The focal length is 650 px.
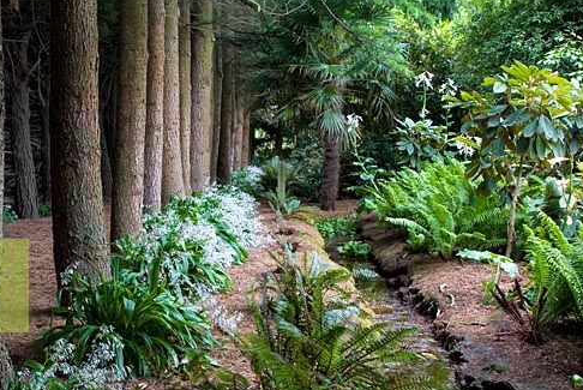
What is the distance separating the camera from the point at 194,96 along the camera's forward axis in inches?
437

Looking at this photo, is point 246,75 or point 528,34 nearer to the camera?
point 528,34

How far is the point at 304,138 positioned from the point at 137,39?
47.6 ft

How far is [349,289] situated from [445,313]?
41.4 inches

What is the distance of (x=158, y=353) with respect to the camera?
408 centimetres

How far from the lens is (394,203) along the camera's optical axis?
416 inches

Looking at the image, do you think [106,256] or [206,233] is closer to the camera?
[106,256]

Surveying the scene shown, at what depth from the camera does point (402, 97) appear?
1579cm

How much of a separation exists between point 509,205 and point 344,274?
4270 mm

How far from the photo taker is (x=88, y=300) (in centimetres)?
421

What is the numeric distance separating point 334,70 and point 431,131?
2.19m

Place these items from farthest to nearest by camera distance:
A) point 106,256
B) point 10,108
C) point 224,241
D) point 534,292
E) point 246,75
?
1. point 246,75
2. point 10,108
3. point 224,241
4. point 534,292
5. point 106,256

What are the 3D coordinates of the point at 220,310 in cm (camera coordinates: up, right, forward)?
(-81, -50, 450)

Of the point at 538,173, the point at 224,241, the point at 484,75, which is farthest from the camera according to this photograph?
the point at 484,75

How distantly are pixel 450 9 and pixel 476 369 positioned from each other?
5324 mm

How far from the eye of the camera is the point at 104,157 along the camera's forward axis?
652 inches

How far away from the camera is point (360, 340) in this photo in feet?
10.6

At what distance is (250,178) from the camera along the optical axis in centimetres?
1668

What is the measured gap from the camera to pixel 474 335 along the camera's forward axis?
6.01 m

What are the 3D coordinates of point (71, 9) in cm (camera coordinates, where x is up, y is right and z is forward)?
(128, -152, 438)

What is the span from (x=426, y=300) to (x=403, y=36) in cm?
876

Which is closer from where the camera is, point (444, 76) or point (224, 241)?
point (224, 241)

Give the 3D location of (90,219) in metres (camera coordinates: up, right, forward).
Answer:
(-0.17, -1.46, 4.58)
